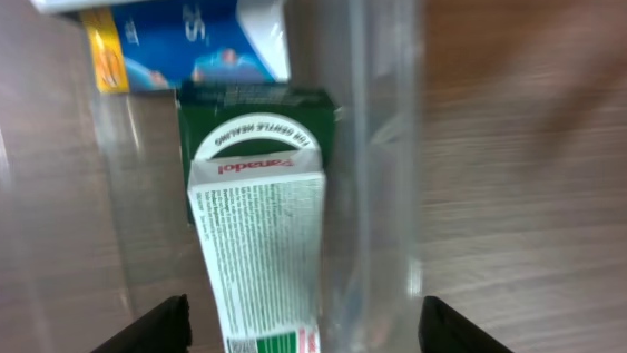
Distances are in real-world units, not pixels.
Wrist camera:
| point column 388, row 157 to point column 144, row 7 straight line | 14.0 centimeters |
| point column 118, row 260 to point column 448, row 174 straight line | 19.3 centimeters |
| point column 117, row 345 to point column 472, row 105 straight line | 21.1 centimeters |
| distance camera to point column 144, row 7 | 13.6 centimeters |
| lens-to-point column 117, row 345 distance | 6.5 centimeters |
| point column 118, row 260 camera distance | 18.9 centimeters |
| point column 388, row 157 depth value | 20.9 centimeters |
